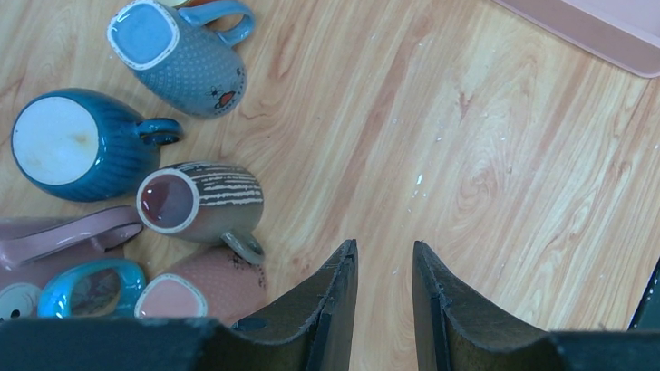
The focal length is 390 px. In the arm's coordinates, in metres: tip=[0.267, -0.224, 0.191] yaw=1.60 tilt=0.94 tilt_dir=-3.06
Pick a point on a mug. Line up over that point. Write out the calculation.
Mug: at (85, 141)
Going straight down, the gripper lands at: (397, 234)
Gap right in the image ~ -0.218 m
Gap up in the image ~ 0.063 m
Image right, in the arm's axes = (cos(yaw), sin(yaw)) = (cos(1.60), sin(1.60)) = (-0.029, 1.000)
Image up, in the arm's axes = (-sin(yaw), cos(yaw)) = (-1.000, -0.029)
Move = gap right * image right + gap up * image up = -0.218 * (-0.029, 1.000) + 0.063 * (-1.000, -0.029) = (-0.057, -0.220) m
Goal = tip + move = (0.267, -0.224) + (-0.057, -0.220) = (0.210, -0.444) m
Distance to move = sqrt((-0.057)**2 + (-0.220)**2) = 0.227 m
Already lined up (within 0.02 m)? 0.227 >= 0.02, so no
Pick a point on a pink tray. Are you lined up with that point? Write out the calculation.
Pink tray: at (638, 23)
Going straight down, the gripper lands at: (397, 234)
Gap right in the image ~ 0.195 m
Gap up in the image ~ 0.175 m
Image right, in the arm's axes = (cos(yaw), sin(yaw)) = (cos(1.60), sin(1.60)) = (-0.029, 1.000)
Image up, in the arm's axes = (-sin(yaw), cos(yaw)) = (-1.000, -0.029)
Move = gap right * image right + gap up * image up = 0.195 * (-0.029, 1.000) + 0.175 * (-1.000, -0.029) = (-0.181, 0.190) m
Goal = tip + move = (0.267, -0.224) + (-0.181, 0.190) = (0.086, -0.034) m
Distance to move = sqrt((-0.181)**2 + 0.190**2) = 0.262 m
Lined up (within 0.02 m)? 0.262 >= 0.02, so no
